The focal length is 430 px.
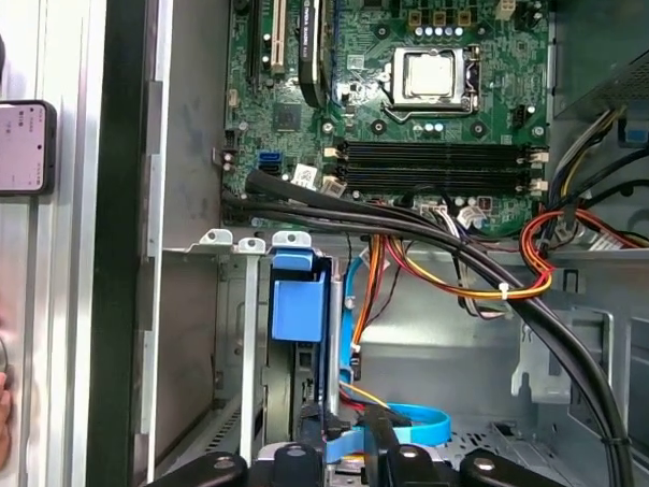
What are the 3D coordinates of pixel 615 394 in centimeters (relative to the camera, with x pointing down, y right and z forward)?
(7.9, 15.2, 22.0)

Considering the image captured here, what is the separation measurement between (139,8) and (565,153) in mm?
302

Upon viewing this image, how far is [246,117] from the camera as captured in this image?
1.094 ft

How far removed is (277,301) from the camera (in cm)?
18.4

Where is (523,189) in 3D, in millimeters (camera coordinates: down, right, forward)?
(-39, 145, 312)

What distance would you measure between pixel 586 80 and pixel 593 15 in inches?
1.56

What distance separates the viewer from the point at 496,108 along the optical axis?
0.322m

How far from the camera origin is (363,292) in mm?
338

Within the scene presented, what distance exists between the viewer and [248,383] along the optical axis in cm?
18.9

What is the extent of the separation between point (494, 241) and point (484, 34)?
156 mm

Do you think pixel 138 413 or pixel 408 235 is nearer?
pixel 138 413

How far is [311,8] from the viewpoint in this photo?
264mm

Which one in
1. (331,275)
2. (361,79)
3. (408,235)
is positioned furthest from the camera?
(361,79)

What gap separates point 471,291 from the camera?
23.9cm

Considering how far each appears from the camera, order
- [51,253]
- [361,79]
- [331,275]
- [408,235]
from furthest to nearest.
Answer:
[51,253], [361,79], [408,235], [331,275]

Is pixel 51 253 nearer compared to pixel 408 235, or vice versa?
pixel 408 235

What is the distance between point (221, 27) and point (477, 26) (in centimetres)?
19.5

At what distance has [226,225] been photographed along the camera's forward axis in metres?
0.332

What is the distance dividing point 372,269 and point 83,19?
0.334 meters

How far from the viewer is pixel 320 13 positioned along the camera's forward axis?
26.5 cm

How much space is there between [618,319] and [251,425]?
195 millimetres

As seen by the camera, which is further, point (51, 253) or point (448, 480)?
point (51, 253)

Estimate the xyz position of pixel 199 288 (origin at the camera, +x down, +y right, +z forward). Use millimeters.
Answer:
(32, -89, 300)
